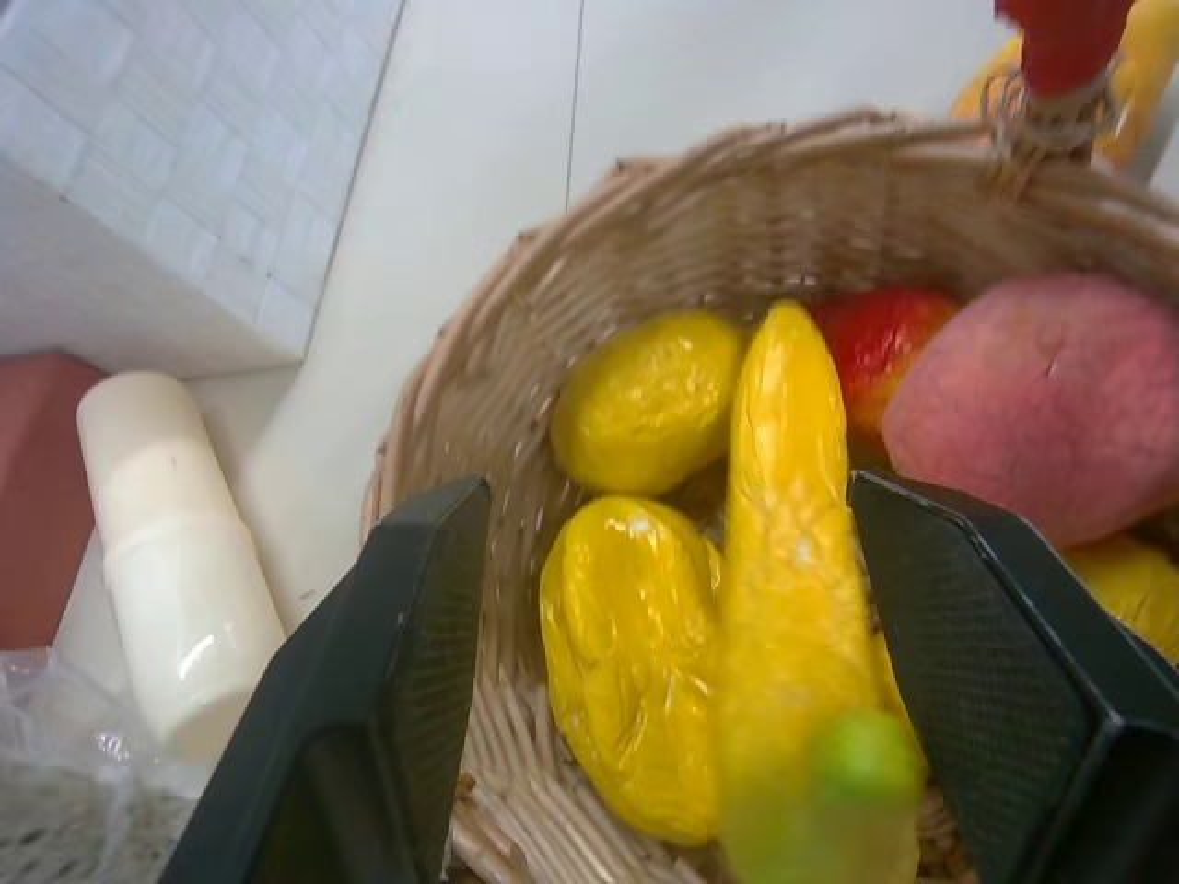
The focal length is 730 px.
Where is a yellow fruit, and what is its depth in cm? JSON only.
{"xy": [632, 575], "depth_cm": 18.8}
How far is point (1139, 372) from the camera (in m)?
0.146
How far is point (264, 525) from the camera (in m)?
0.313
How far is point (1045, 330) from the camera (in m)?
0.157
